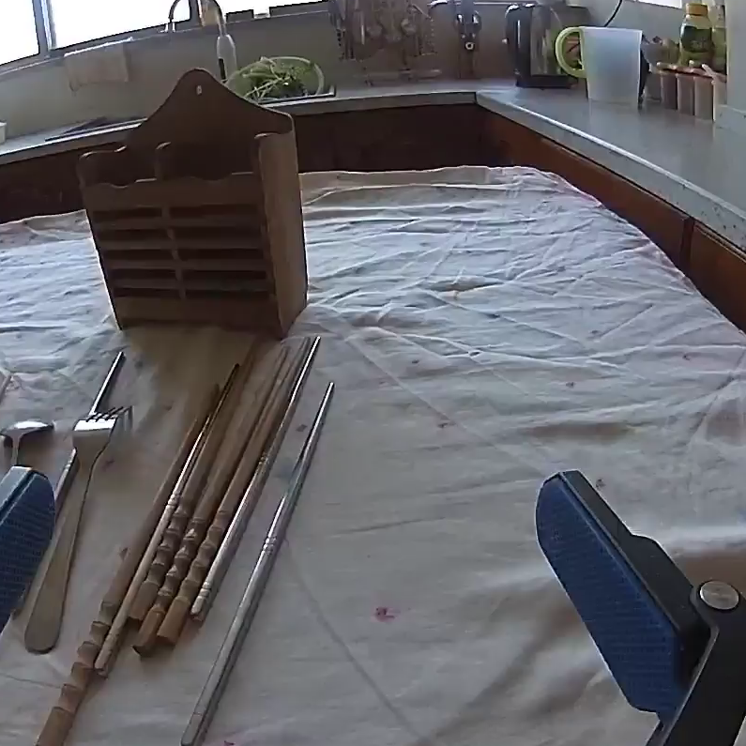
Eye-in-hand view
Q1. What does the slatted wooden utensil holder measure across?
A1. 157 mm

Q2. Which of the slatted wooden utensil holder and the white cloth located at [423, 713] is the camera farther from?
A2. the slatted wooden utensil holder

